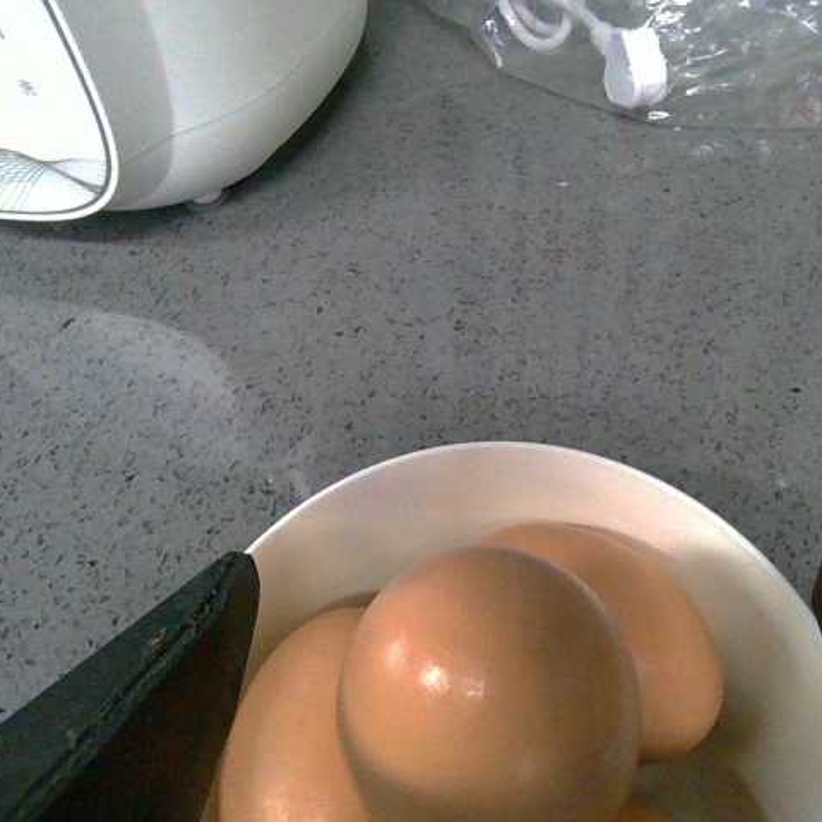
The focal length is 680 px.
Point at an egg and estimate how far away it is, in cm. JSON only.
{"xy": [488, 692], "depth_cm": 8.1}
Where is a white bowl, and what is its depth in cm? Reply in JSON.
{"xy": [785, 757], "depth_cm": 11.2}
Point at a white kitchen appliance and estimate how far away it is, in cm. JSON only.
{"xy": [65, 110], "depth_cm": 21.3}
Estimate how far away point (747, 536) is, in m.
0.18
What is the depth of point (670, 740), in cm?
11.7
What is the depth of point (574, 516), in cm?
13.7
